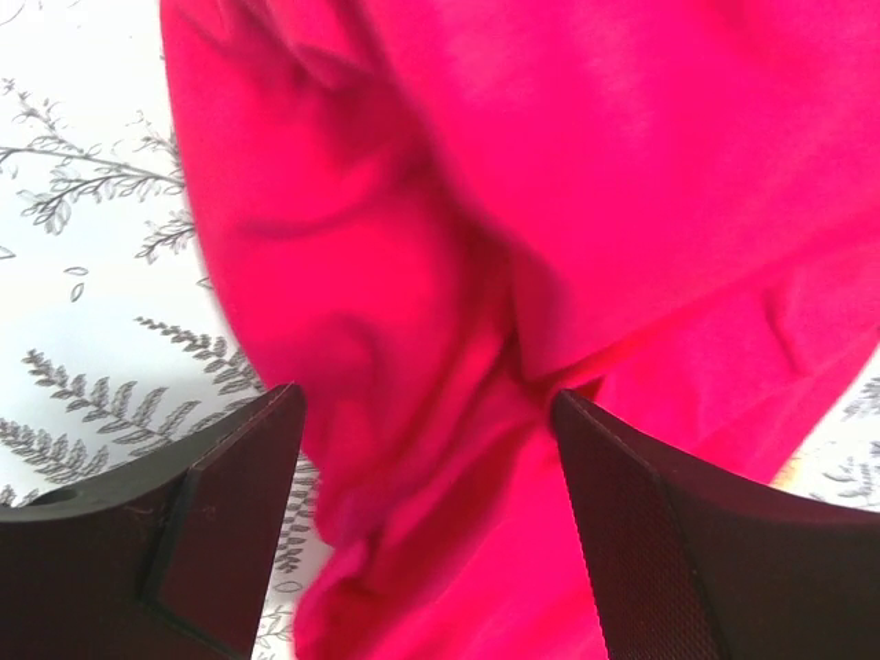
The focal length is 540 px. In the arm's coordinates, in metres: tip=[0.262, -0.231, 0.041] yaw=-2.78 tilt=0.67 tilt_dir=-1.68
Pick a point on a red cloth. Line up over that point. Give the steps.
Red cloth: pixel (472, 206)
Where the gripper would land: (406, 379)
Offset right in the image ≈ 0.010 m
Offset up in the image ≈ 0.052 m
Image right, in the arm's axes = (cos(yaw), sin(yaw)) = (cos(-2.78), sin(-2.78)) = (-0.935, -0.354)
Image up, in the arm's axes = (-sin(yaw), cos(yaw)) = (0.354, -0.935)
Move = offset right × image right + offset up × image up = 0.010 × (-0.935, -0.354) + 0.052 × (0.354, -0.935) = (0.009, -0.052) m
Goal = tip + move = (0.262, -0.231) + (0.009, -0.052) = (0.271, -0.283) m
Distance to move = √(0.009² + (-0.052)²) = 0.053 m
Lined up before the move (within 0.02 m)? 0.053 ≥ 0.02, so no
